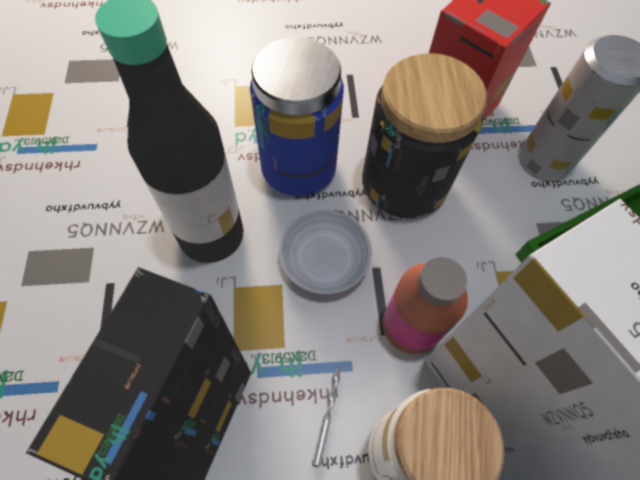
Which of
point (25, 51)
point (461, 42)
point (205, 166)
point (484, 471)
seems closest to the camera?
point (484, 471)

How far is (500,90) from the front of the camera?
47.4cm

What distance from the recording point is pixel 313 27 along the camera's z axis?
563mm

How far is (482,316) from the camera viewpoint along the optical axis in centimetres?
27.2

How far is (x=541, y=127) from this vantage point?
1.443 feet

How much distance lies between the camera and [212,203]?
13.73 inches

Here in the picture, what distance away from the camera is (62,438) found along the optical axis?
192mm

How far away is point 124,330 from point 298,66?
236 mm

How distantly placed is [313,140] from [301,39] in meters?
0.08

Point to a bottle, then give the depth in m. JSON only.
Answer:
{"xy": [426, 305], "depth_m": 0.322}

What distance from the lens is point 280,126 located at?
1.203 feet

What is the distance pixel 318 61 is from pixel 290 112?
0.153ft

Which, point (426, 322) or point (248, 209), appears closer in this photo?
point (426, 322)

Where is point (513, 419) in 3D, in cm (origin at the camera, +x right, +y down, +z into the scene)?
(12.0, 11.2, 29.9)

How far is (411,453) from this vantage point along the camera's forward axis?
25.2 cm

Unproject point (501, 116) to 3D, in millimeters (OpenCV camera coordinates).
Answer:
(193, -131, 511)

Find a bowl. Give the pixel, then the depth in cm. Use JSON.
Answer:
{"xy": [325, 252], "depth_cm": 43.0}

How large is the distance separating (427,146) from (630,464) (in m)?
0.23

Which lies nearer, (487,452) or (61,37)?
(487,452)
